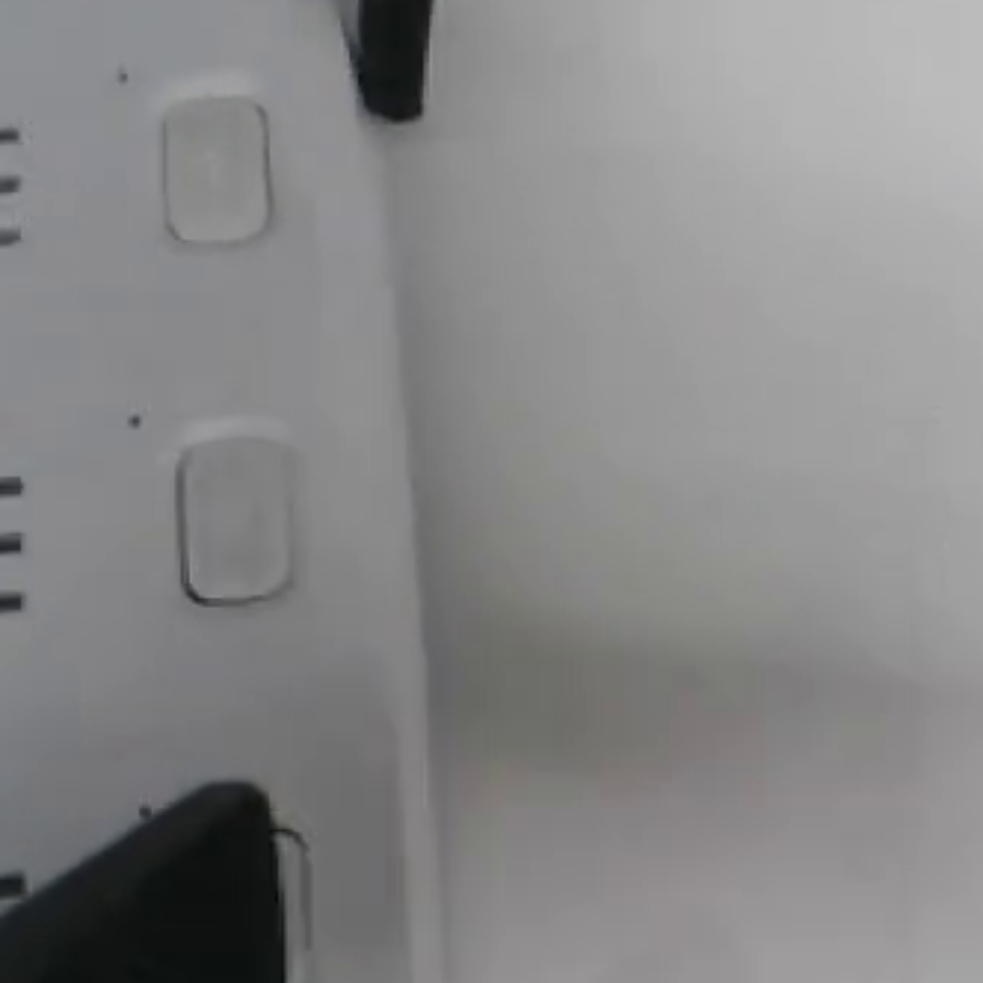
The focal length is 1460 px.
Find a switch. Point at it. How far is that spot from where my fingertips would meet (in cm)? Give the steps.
Where the fingertips would meet: pixel (712, 959), depth ≈ 12.0 cm
Switch: pixel (217, 196), depth ≈ 16.8 cm
Forward = object depth − fingertip depth = 16.8 − 12.0 = 4.8 cm
Right of the fingertips ≈ -5.6 cm
Down from the fingertips ≈ -7.4 cm
Straight-line distance = √(forward² + right² + down²) = √(4.8² + (-5.6)² + (-7.4)²) = 10.4 cm
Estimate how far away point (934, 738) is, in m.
0.185
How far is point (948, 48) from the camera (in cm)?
20.4
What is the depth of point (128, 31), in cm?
17.3
